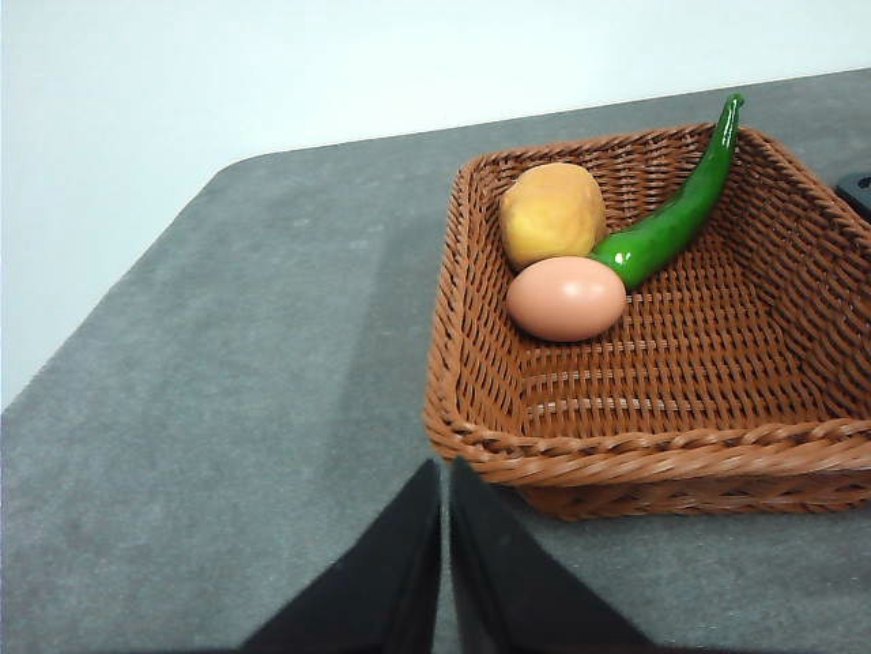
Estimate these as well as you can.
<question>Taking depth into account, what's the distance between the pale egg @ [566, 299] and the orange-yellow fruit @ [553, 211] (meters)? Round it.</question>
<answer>0.06 m</answer>
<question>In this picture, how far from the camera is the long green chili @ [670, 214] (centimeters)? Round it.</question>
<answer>36 cm</answer>
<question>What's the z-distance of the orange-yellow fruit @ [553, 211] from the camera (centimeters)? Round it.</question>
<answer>34 cm</answer>
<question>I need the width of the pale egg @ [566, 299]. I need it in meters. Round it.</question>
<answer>0.06 m</answer>
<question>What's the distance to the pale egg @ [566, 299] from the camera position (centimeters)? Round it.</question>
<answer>30 cm</answer>
